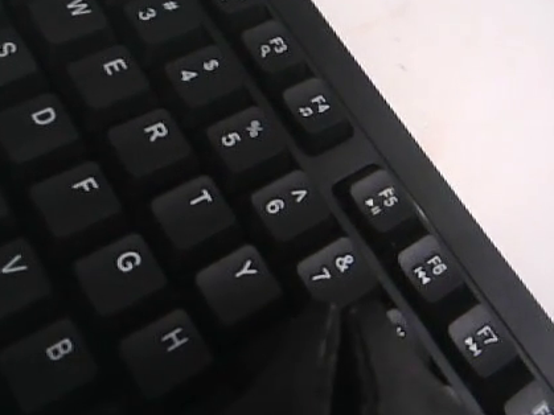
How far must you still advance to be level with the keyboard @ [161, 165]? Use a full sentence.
Depth-wise, along the approach, the keyboard lies in front of the fingers by 3.7 cm.
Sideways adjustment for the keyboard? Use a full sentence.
The side-to-side move that centers the gripper on the keyboard is 3.9 cm to the left.
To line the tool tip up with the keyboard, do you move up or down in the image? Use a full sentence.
For the fingers to point right at the keyboard, the wrist-cam view says move up.
